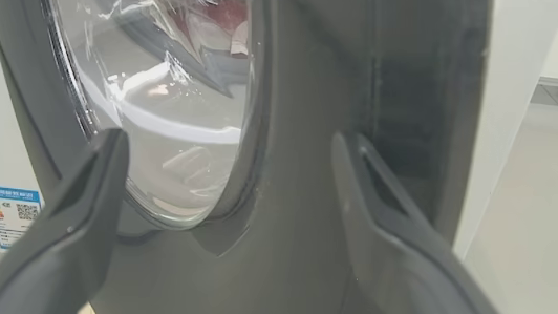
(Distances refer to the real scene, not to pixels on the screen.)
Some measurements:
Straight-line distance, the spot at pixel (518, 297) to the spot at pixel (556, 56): 0.654 metres.
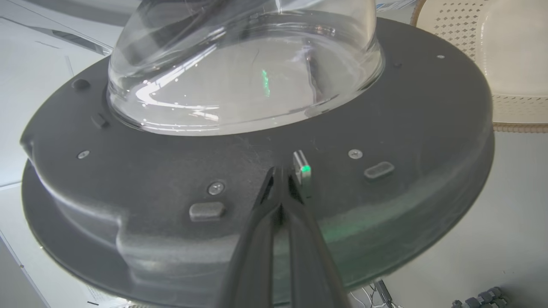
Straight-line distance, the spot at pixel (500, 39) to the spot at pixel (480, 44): 0.030 metres.
